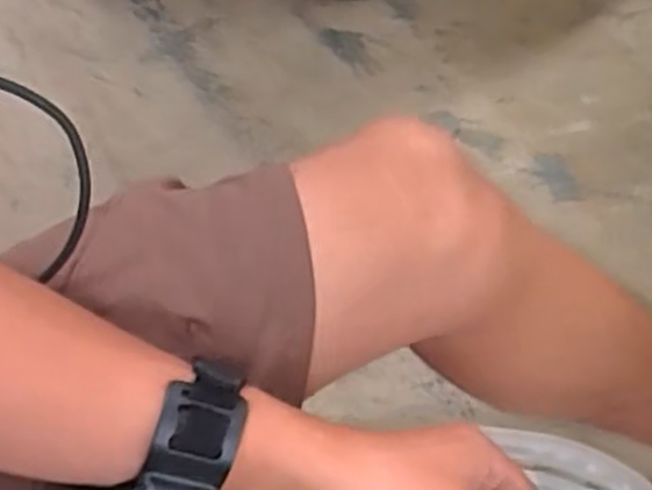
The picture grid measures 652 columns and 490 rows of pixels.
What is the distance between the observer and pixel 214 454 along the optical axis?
361 mm

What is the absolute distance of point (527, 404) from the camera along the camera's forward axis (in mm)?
540

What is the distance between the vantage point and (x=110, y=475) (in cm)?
37.4

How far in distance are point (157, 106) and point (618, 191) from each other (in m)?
0.437

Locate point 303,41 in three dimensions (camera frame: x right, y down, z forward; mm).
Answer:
(-21, -201, 831)

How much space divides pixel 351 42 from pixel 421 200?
43.0 cm

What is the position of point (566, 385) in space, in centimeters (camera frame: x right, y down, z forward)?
(14.7, 8.6, 51.2)

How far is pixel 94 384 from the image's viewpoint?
360 mm

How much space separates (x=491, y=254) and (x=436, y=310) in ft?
0.141

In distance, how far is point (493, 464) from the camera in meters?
0.405

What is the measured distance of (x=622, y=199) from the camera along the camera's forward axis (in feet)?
2.484

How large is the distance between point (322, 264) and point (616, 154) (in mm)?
452

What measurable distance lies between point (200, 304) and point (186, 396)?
0.170 feet

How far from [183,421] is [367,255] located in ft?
0.409

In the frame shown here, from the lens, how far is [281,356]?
0.425 meters

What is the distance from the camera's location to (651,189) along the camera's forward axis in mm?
759

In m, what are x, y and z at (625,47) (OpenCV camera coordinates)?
(0.295, -0.194, 0.812)

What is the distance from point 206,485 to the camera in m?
0.370
